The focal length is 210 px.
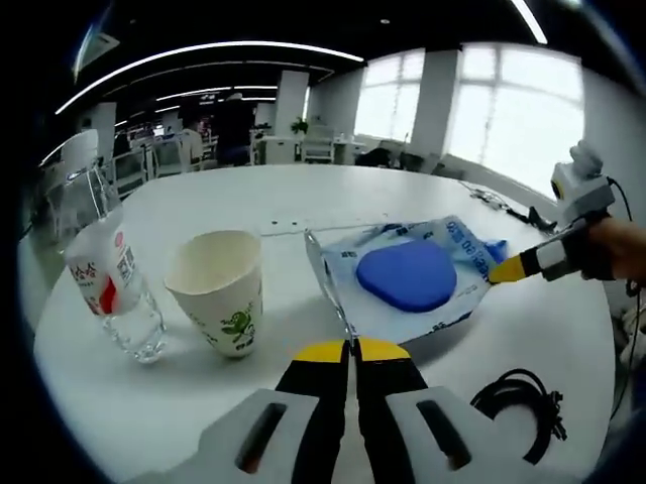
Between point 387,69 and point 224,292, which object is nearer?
point 224,292

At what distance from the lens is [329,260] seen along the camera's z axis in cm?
18.2

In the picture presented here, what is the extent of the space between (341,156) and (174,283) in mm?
3277

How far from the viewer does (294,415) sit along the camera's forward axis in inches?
1.86

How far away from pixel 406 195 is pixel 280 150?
8.373 feet

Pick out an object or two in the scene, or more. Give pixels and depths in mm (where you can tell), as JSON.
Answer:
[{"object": "table", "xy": [252, 213], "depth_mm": 367}, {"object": "clear pouch", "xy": [404, 282]}]

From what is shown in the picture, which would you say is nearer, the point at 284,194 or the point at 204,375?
the point at 204,375

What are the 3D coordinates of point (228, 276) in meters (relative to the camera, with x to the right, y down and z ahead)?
(-0.089, 0.021, 0.147)

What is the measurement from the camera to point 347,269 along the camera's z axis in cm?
18.2

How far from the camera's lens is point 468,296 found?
6.91 inches

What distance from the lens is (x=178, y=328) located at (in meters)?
0.14

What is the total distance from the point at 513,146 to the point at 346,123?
3621 millimetres

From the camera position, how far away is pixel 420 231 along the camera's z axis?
0.23 metres

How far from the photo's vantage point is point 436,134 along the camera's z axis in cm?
238.8

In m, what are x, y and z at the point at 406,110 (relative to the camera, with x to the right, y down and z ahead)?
(0.996, -2.234, 2.812)

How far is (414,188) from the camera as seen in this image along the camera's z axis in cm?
73.5

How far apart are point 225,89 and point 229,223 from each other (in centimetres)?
623.2

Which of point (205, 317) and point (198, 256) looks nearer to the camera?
point (205, 317)
